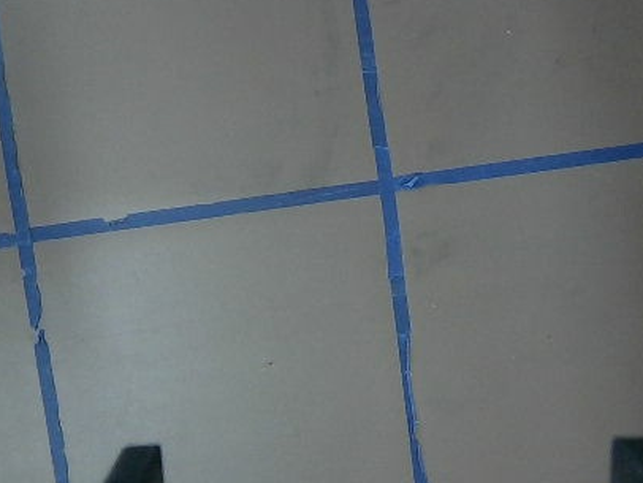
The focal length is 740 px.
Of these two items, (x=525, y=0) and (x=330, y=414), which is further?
(x=330, y=414)

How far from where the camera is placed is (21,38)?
0.472 m

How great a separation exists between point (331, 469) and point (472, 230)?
0.623ft

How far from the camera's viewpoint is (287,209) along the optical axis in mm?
489

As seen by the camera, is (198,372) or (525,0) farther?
(198,372)

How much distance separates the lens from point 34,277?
49.4 centimetres

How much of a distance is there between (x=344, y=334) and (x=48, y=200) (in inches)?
8.52

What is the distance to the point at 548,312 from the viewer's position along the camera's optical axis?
0.500 m

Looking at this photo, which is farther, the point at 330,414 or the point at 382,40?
the point at 330,414

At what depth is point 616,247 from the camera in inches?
19.48

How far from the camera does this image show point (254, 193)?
19.20 inches

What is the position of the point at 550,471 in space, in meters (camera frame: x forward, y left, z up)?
(0.516, -0.158, -0.158)

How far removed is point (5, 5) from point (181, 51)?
0.117 meters

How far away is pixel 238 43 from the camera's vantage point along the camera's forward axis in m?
0.474

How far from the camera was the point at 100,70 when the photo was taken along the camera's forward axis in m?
0.475

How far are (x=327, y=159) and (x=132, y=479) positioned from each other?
0.366 m

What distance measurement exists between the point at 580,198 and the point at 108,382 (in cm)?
34.1

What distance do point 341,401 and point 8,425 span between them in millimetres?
226

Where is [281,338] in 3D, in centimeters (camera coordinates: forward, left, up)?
(50.1, 2.7, -6.5)

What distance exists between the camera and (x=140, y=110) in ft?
1.572

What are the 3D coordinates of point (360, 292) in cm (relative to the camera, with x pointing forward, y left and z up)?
(49.7, -2.6, -3.4)
